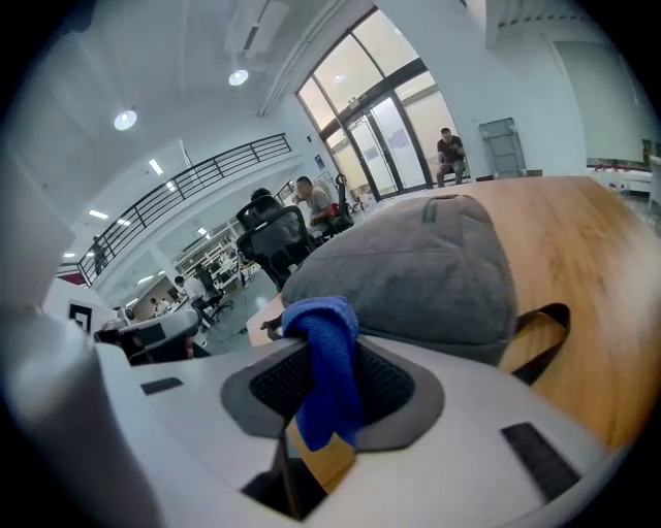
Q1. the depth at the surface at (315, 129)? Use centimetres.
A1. Roughly 420.8cm.

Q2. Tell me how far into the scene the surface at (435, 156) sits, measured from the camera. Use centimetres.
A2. Roughly 270.2cm.

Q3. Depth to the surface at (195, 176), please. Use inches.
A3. Roughly 136.7in.

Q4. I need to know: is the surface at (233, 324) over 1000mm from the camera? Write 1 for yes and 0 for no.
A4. 1

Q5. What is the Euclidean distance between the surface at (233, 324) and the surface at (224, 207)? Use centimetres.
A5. Roughly 463.0cm.

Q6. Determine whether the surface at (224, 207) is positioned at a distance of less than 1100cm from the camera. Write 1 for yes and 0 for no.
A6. 1

